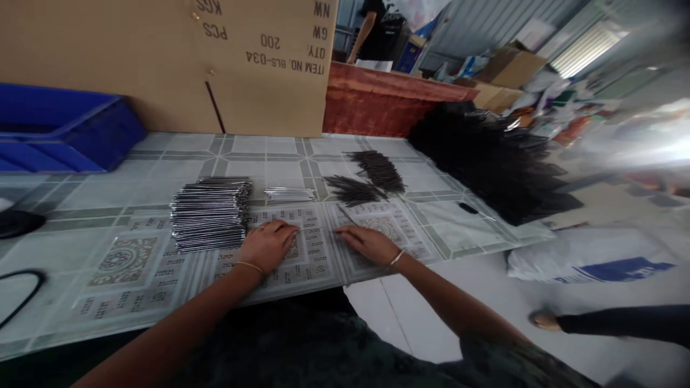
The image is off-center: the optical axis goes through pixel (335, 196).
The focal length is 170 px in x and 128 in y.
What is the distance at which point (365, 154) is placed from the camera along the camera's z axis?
63.9cm

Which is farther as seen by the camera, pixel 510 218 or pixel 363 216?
pixel 510 218

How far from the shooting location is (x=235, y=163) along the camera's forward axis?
0.508m

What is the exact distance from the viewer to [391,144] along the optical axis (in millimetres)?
813

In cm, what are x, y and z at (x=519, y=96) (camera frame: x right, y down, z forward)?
(266.0, -193.2, 247.8)

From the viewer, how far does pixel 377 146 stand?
2.514 feet

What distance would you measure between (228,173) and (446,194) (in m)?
0.713

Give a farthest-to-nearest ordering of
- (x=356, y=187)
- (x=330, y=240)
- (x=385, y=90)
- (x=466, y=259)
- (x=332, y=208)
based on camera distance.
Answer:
1. (x=466, y=259)
2. (x=385, y=90)
3. (x=356, y=187)
4. (x=332, y=208)
5. (x=330, y=240)

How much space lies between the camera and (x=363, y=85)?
592mm

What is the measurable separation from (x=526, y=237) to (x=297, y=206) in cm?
74.6

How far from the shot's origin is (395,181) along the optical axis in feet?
1.902

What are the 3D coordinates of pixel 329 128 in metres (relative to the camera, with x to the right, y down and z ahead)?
(-0.034, -0.379, 0.721)

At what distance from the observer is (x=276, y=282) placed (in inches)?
12.11

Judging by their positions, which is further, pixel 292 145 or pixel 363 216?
pixel 292 145

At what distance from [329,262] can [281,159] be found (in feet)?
1.440

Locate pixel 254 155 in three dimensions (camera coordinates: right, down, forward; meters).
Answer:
(-0.270, -0.176, 0.556)

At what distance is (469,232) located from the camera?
1.645 feet

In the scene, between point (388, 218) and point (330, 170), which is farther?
point (330, 170)

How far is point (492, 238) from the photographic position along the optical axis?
1.634ft

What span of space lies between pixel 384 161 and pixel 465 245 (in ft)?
1.396

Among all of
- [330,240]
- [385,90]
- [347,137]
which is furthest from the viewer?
[347,137]

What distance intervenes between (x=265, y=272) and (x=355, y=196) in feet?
1.058

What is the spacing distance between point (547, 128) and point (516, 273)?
10.827 feet
